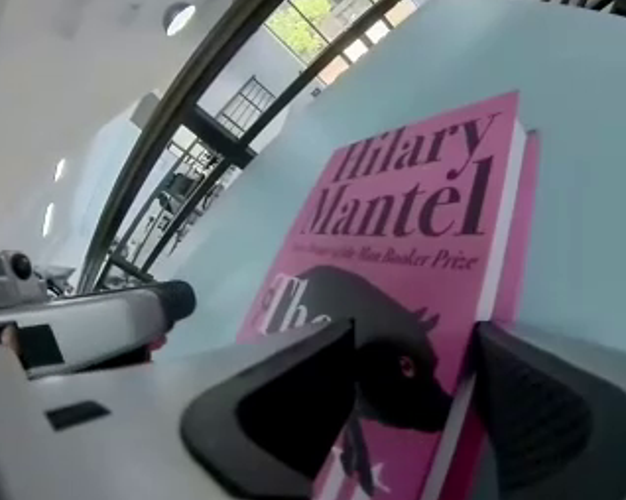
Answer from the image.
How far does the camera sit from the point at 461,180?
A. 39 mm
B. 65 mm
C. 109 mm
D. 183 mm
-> C. 109 mm
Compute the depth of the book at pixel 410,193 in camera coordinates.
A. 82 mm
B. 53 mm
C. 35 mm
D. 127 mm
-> D. 127 mm
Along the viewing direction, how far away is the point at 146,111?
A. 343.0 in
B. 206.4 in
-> B. 206.4 in
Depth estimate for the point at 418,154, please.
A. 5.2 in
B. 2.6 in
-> A. 5.2 in
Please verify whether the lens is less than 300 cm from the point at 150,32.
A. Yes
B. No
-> B. No
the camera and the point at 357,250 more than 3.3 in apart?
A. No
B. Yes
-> B. Yes
